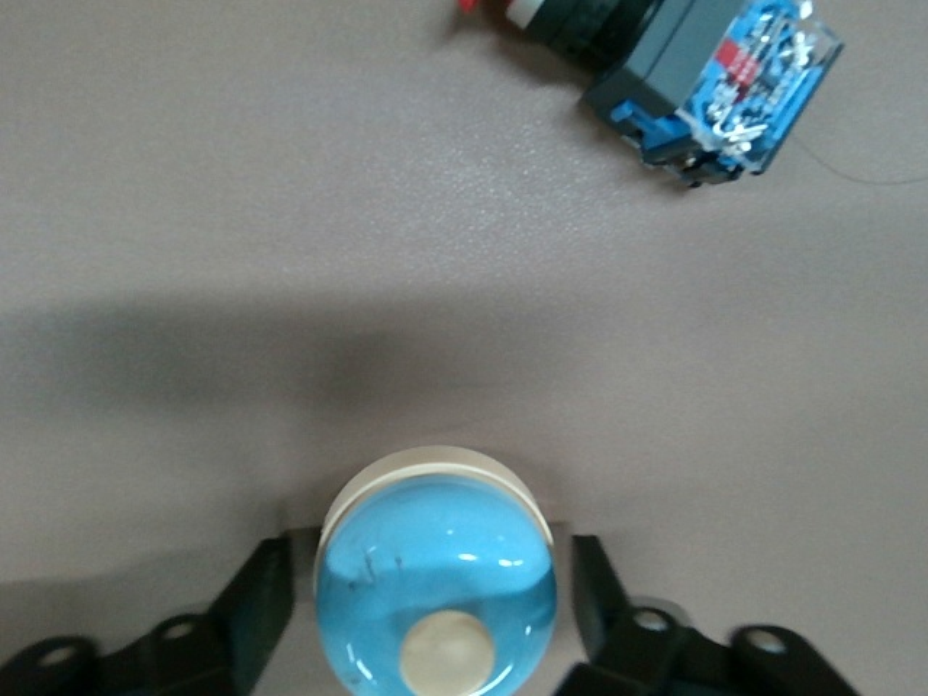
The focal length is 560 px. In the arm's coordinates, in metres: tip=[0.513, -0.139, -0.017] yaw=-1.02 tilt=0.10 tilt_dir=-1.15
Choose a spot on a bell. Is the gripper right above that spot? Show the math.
Bell: pixel (435, 579)
Where the gripper would land: (430, 554)
Offset right in the image ≈ -0.001 m
Offset up in the image ≈ 0.016 m (as if seen from straight overhead; perspective puts the point's pixel below the landing spot)
Image right, in the arm's axes = (cos(yaw), sin(yaw)) = (cos(-1.02), sin(-1.02)) = (0.523, -0.852)
Image up, in the arm's axes = (-sin(yaw), cos(yaw)) = (0.852, 0.523)
Move = offset right × image right + offset up × image up = -0.001 × (0.523, -0.852) + 0.016 × (0.852, 0.523) = (0.013, 0.009) m
Goal = tip + move = (0.513, -0.139) + (0.013, 0.009) = (0.526, -0.130) m
Distance to move = √(0.013² + 0.009²) = 0.016 m
Lined up (within 0.02 m)? 0.016 < 0.02, so yes
